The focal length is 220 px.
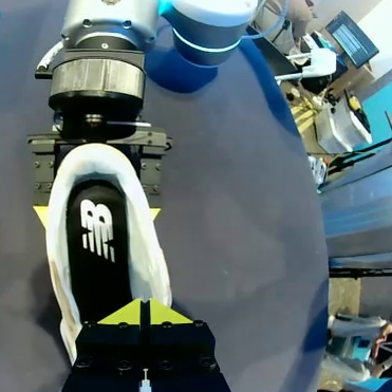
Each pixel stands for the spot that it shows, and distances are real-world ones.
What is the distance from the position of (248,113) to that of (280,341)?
37.9 centimetres

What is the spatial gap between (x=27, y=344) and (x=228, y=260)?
0.894 feet

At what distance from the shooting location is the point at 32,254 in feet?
0.624

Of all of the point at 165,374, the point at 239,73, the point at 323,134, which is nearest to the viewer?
the point at 165,374

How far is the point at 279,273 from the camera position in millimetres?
310

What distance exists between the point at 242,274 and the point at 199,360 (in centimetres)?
23.1

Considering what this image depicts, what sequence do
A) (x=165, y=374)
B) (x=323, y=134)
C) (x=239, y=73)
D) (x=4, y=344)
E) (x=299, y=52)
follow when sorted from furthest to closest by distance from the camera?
(x=323, y=134) → (x=299, y=52) → (x=239, y=73) → (x=4, y=344) → (x=165, y=374)

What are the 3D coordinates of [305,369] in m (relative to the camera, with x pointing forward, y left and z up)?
(0.295, -0.238, -0.314)

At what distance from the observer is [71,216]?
181 mm

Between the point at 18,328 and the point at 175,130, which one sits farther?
the point at 175,130

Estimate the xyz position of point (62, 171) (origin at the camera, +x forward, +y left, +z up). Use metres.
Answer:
(0.134, 0.091, 0.019)

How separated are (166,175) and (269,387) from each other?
1.258ft

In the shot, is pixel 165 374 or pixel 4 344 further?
pixel 4 344

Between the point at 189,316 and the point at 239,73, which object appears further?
the point at 239,73

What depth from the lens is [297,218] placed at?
351 mm

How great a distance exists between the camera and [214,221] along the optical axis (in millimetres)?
288

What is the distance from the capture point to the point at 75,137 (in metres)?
0.172

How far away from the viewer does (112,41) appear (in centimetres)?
15.2

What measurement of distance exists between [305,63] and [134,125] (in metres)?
2.027

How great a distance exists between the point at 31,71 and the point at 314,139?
6.697ft

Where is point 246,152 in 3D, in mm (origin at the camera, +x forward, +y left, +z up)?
(342, -81, 68)

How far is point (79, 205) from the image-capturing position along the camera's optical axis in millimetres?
185

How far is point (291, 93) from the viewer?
5.743 feet
